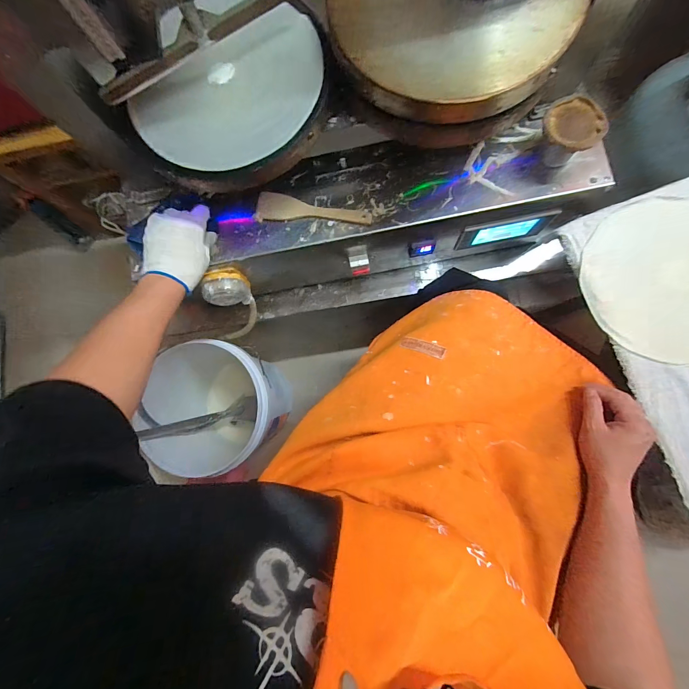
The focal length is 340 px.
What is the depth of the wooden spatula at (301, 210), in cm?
59.2
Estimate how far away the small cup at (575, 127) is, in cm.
53.6
